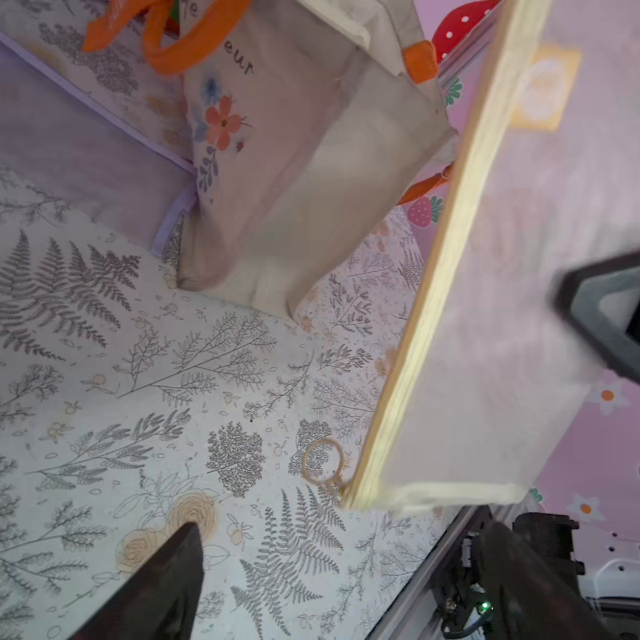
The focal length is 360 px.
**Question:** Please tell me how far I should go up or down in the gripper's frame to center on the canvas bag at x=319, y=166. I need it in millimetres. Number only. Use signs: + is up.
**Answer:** 69

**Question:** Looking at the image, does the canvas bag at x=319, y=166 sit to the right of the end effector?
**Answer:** No.

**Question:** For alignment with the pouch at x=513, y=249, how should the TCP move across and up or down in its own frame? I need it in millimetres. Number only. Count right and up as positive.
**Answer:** [63, 53]

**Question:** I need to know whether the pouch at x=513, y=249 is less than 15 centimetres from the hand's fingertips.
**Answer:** Yes.

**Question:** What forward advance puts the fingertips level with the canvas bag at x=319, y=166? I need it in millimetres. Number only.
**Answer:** 238

